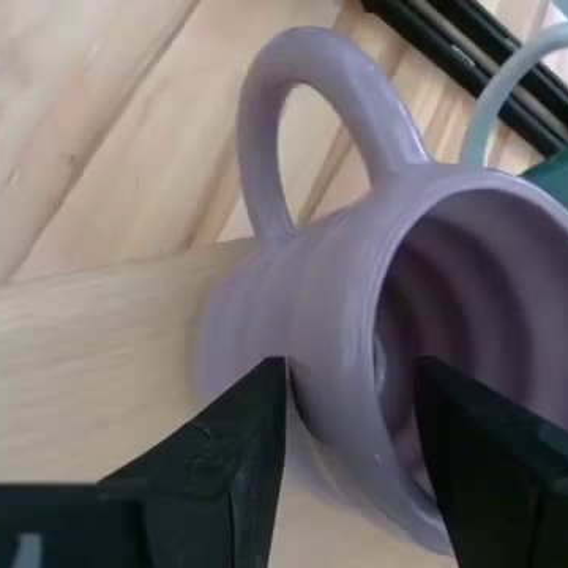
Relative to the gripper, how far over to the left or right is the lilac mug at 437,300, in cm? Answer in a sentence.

The sideways correction needed to align the end effector with the lilac mug at 437,300 is 2.8 centimeters to the right.

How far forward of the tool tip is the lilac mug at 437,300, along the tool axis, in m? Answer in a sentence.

Counting only the direction the gripper points, the lilac mug at 437,300 is ahead of the jaw tips by 0.043 meters.

